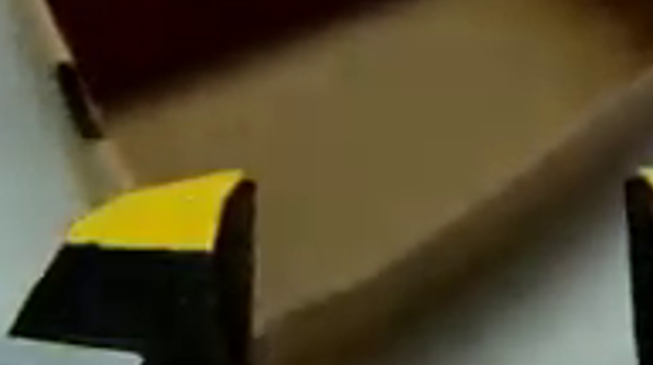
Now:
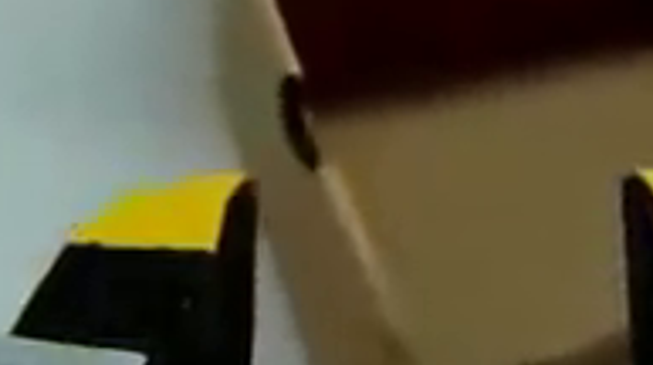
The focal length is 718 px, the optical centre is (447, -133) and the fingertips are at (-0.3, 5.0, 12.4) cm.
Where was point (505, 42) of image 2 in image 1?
out of view
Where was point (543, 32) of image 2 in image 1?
out of view
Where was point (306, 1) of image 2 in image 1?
out of view
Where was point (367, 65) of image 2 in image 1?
[166, 43]
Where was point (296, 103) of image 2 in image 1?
[75, 88]
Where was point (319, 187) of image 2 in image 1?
[98, 160]
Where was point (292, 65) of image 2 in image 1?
[64, 55]
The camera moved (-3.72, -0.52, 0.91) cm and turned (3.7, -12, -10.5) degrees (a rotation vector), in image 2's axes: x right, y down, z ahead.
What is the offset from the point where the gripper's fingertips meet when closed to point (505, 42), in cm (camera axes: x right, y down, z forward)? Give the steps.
In image 1: out of view, so can't triangulate
Depth by eye ≈ 32.0 cm
Right of the camera ≈ 2.6 cm
Down from the camera ≈ 8.0 cm
From the fingertips = (right, down, depth) - fingertips = (2.6, 8.0, 32.0) - (-0.3, 5.0, 12.4) = (2.9, 3.0, 19.6) cm
If I closed now, would that point be between the fingertips? no
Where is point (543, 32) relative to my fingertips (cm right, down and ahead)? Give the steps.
In image 1: out of view, so can't triangulate
Depth by eye ≈ 32.7 cm
Right of the camera ≈ 4.4 cm
Down from the camera ≈ 7.7 cm
From the fingertips = (right, down, depth) - fingertips = (4.4, 7.7, 32.7) - (-0.3, 5.0, 12.4) = (4.7, 2.7, 20.3) cm
If I closed now, would that point be between the fingertips? no
